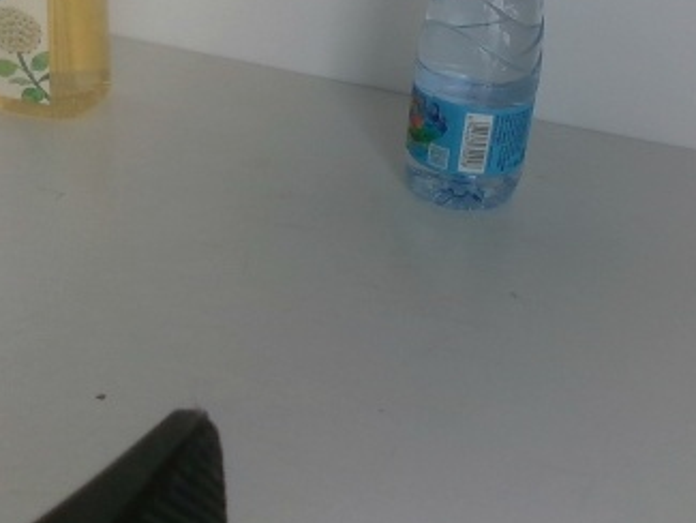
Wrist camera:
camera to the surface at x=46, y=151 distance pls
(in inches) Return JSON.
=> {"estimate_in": 21.2}
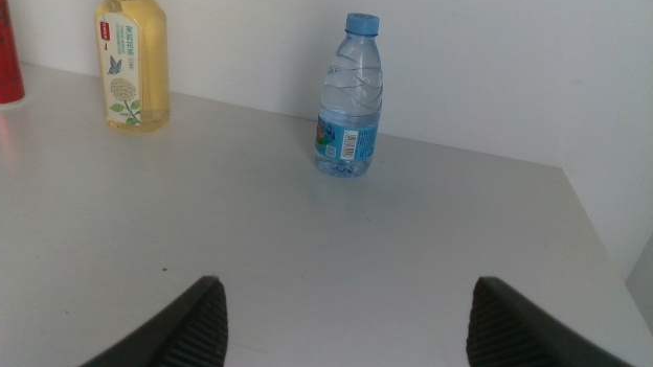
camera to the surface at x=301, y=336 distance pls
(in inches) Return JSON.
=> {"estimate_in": 12.4}
